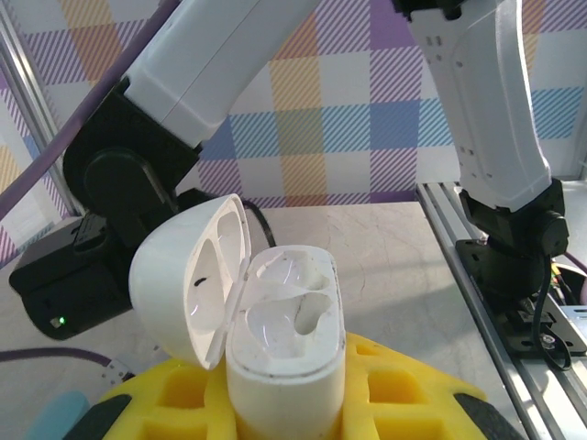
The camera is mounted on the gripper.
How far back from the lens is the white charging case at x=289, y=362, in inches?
roughly 2.1in
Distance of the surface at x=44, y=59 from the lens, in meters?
roughly 0.669m
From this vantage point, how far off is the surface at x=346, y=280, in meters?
roughly 0.479m
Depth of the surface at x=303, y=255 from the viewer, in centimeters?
roughly 8.8cm
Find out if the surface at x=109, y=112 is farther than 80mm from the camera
yes
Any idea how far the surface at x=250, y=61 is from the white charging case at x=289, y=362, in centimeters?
roughly 18.7cm
